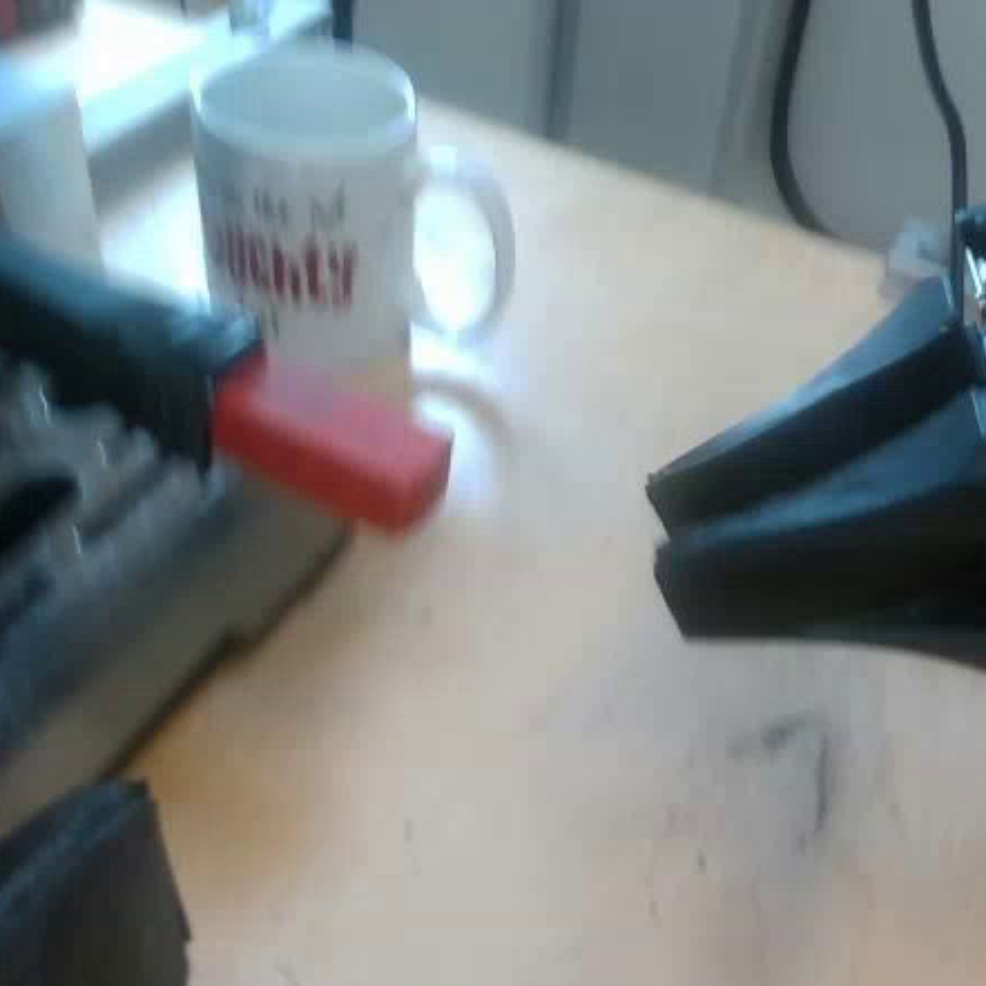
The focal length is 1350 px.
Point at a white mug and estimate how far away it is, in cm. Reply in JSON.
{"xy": [311, 166], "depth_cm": 47.2}
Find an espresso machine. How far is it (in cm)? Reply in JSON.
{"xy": [70, 561], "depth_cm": 37.0}
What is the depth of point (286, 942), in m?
0.358
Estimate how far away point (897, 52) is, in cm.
129.3
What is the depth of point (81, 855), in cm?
10.0
